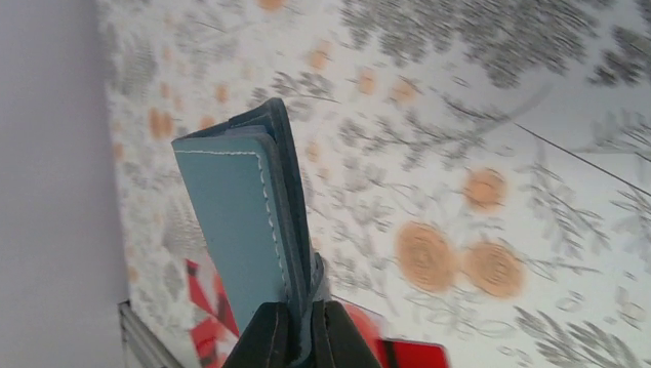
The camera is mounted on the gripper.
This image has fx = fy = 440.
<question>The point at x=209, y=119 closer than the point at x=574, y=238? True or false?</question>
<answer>false</answer>
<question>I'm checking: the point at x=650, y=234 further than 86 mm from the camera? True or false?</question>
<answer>true</answer>
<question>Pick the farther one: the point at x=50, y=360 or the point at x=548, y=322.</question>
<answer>the point at x=50, y=360</answer>
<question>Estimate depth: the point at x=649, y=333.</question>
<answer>174 mm</answer>
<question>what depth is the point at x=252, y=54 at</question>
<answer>344 mm</answer>
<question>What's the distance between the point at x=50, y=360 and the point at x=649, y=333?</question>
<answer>859 mm</answer>
